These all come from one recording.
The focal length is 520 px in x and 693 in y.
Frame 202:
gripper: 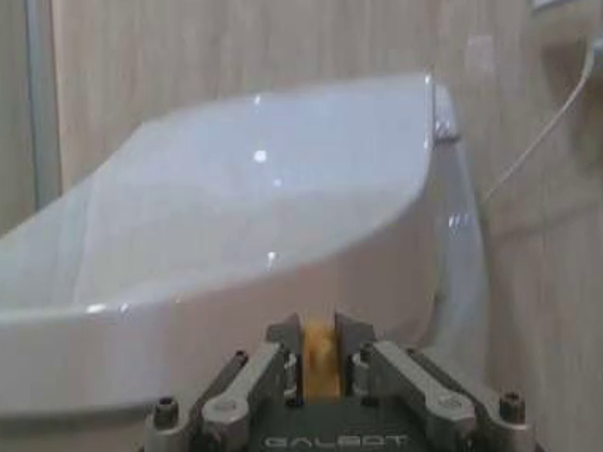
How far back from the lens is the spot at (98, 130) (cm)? approx. 94.9 cm
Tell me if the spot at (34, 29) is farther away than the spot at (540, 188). yep
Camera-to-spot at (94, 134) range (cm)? approx. 95.2 cm
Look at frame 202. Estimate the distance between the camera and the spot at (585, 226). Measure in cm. approx. 76.4 cm
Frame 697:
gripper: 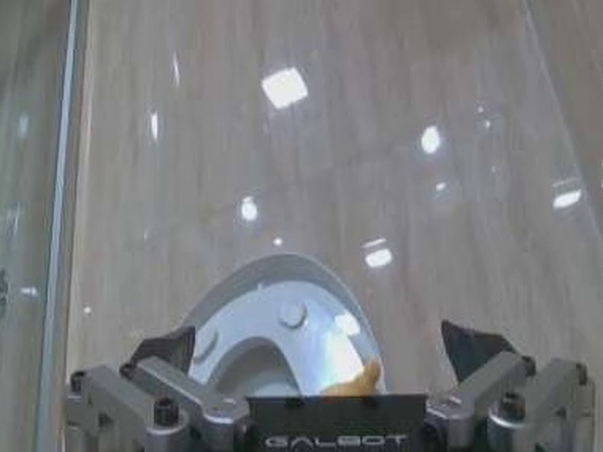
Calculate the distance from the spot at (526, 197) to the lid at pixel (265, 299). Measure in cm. approx. 44.9 cm
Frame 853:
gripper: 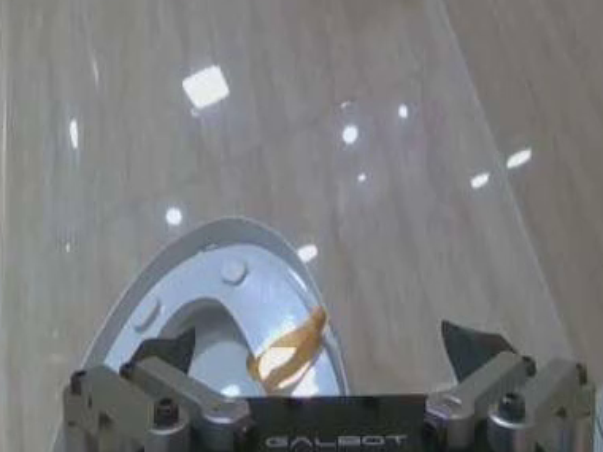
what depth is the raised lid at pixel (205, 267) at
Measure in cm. approx. 66.6 cm
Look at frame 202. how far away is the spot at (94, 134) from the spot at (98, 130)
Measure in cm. approx. 1.1 cm
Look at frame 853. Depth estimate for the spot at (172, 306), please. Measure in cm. approx. 65.8 cm
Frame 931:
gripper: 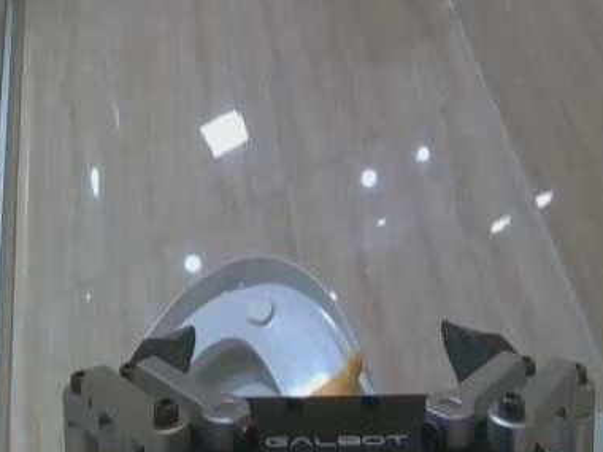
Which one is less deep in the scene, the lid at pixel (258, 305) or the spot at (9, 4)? the lid at pixel (258, 305)
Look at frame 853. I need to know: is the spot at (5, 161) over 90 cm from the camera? yep
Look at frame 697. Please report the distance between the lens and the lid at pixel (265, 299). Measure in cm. approx. 67.5 cm
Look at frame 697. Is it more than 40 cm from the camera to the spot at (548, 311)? yep
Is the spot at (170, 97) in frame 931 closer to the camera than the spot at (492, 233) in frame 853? nope
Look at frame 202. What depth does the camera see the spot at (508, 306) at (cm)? approx. 80.6 cm
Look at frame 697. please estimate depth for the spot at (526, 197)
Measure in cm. approx. 82.6 cm
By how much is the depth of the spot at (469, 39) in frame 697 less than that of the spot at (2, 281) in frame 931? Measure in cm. 16.6 cm
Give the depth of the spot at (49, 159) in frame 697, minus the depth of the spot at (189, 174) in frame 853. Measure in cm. 18.3 cm
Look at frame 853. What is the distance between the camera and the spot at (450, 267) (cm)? approx. 84.1 cm
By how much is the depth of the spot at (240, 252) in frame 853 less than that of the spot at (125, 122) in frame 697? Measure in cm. 60.9 cm
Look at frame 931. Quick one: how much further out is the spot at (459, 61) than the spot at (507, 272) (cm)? approx. 17.6 cm
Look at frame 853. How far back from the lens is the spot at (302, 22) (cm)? approx. 109.7 cm
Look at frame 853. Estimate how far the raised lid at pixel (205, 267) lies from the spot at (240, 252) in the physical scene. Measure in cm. approx. 4.8 cm
